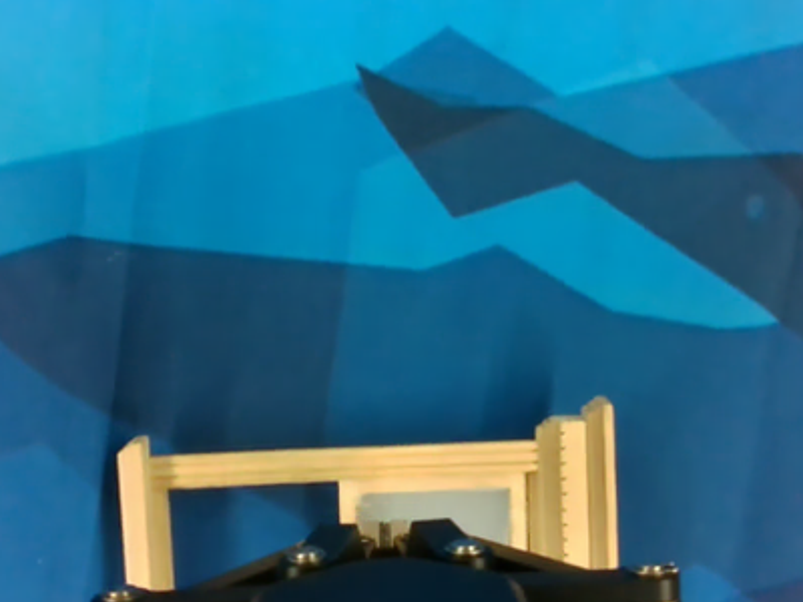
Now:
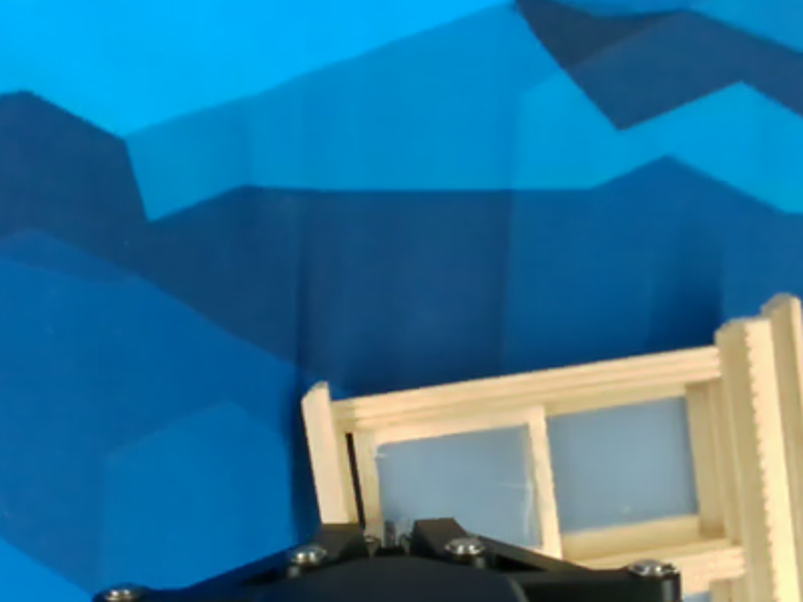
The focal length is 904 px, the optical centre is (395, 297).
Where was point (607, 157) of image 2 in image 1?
[440, 242]
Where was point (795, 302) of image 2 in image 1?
[608, 407]
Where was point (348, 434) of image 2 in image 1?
[164, 490]
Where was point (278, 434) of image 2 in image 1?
[89, 484]
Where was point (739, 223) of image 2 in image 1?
[567, 318]
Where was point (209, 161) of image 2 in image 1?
[40, 208]
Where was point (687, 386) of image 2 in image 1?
[503, 477]
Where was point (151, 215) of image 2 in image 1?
out of view
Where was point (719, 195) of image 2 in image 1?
[549, 289]
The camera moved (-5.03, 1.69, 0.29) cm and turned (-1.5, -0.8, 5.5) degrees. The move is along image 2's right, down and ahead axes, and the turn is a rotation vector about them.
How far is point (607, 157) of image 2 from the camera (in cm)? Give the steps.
In image 1: (440, 242)
Lens distortion: small
With the camera's turn undone = (440, 242) rotated by (1.5, 0.8, -5.5) degrees = (446, 214)
Disparity in x = 446 - 607 = -161 px
Pixels from centre = 446 - 395 = 51 px
Depth = (focal length * move right - pixels from centre * move ahead) / disparity = (904 * (-5.03) - 51 * 0.29) / (-161) = (-4547.12 - 14.79) / (-161) = -4561.91 / (-161) = 28.3 cm
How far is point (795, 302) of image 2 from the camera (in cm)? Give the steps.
In image 1: (608, 407)
Lens distortion: small
With the camera's turn undone = (608, 407) rotated by (1.5, 0.8, -5.5) degrees = (629, 362)
Disparity in x = 629 - 795 = -166 px
Pixels from centre = 629 - 395 = 234 px
Depth = (focal length * move right - pixels from centre * move ahead) / disparity = (904 * (-5.03) - 234 * 0.29) / (-166) = (-4547.12 - 67.86) / (-166) = -4614.98 / (-166) = 27.8 cm
